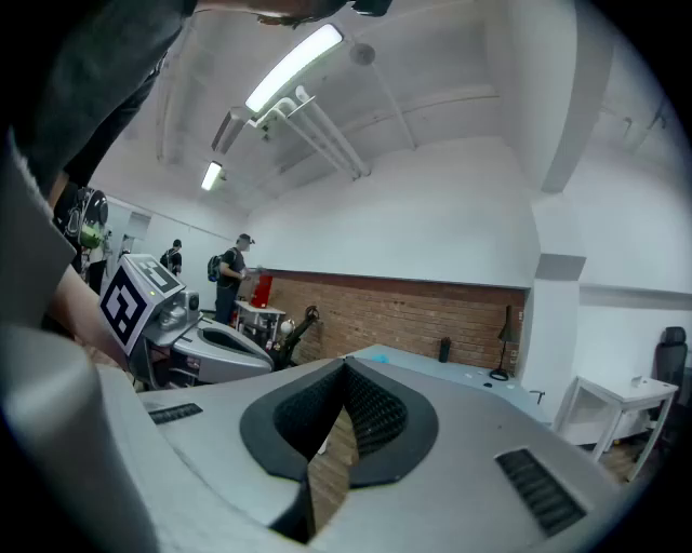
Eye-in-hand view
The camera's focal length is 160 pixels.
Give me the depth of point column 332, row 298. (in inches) It's about 76.9in away.
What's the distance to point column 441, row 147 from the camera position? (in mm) 1441mm or so.
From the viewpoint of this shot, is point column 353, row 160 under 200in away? yes
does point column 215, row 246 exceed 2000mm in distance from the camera yes
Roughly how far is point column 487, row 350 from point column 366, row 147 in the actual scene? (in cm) 259.5cm or so.
